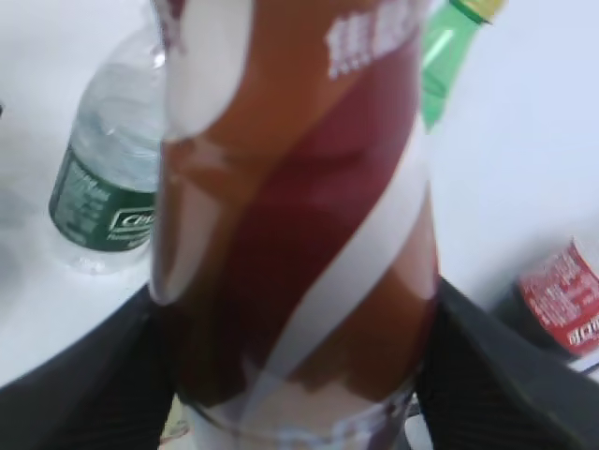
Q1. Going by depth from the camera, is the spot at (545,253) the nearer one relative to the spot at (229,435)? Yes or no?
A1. no

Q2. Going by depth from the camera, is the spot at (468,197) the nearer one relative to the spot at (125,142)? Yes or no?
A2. no

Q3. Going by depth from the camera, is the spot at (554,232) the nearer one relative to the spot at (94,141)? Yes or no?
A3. no

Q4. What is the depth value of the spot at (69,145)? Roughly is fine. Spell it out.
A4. twenty-three centimetres

